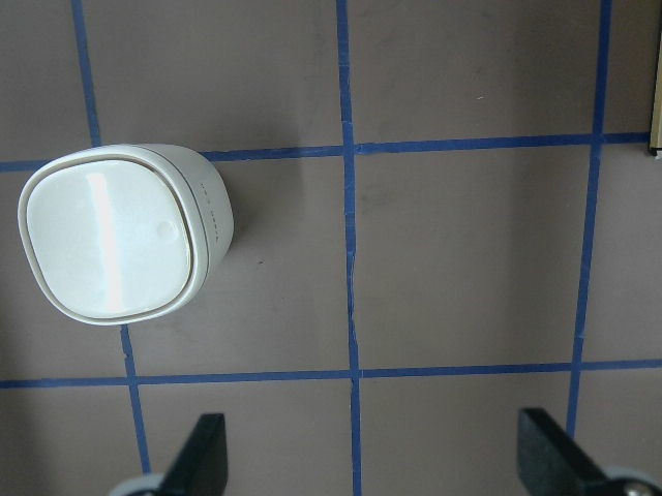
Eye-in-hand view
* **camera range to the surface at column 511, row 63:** 44.3 centimeters
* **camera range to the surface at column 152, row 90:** 45.3 centimeters
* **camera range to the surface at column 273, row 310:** 50.6 centimeters
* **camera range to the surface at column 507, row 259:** 48.9 centimeters
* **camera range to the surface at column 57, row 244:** 34.8 centimeters
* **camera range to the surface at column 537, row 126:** 45.6 centimeters
